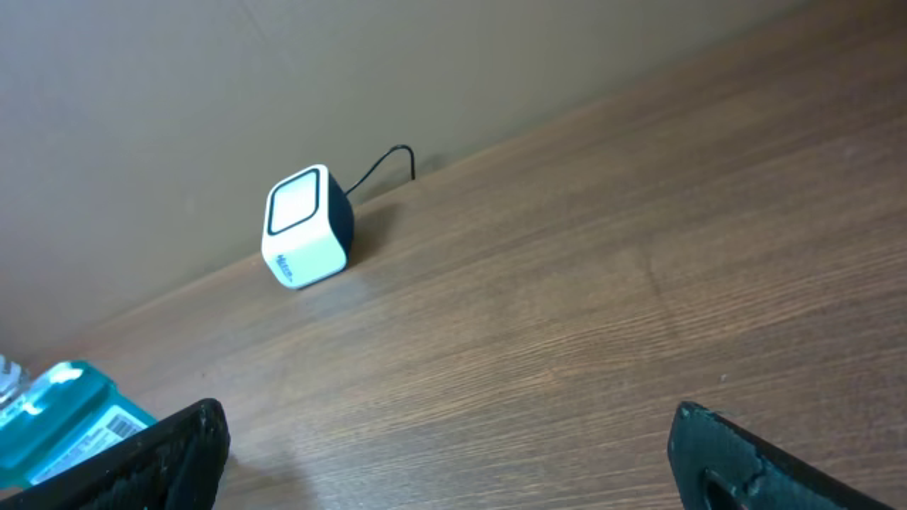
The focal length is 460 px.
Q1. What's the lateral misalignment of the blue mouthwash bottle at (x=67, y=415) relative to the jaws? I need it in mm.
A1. It comes to 240 mm left.

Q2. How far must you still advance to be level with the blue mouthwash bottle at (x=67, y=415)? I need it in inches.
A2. About 5.6 in.

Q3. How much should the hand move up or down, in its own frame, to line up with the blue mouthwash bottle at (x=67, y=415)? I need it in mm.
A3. It's 139 mm down.

